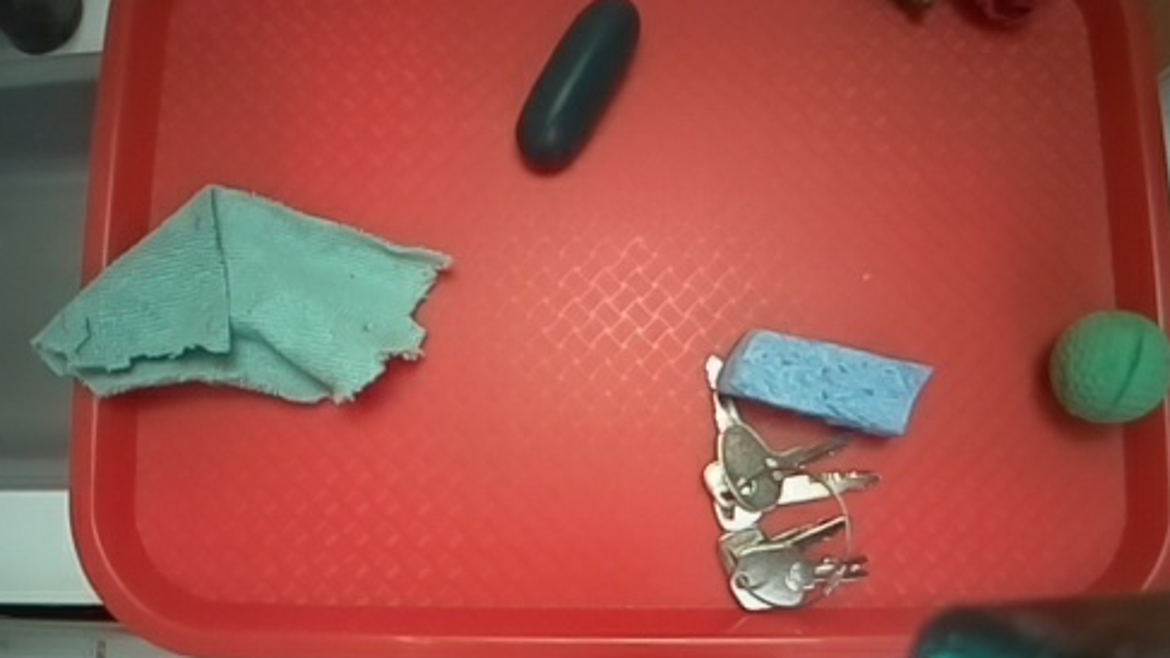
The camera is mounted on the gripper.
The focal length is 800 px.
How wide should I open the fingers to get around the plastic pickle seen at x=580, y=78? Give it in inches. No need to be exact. 1
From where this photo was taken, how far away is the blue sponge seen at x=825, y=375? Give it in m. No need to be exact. 0.27
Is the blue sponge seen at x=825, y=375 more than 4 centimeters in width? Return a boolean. false
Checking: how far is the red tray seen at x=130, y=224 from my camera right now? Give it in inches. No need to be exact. 11
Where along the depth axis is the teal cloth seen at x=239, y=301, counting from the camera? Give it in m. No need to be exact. 0.27
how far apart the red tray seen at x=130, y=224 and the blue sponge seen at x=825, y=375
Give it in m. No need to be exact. 0.26
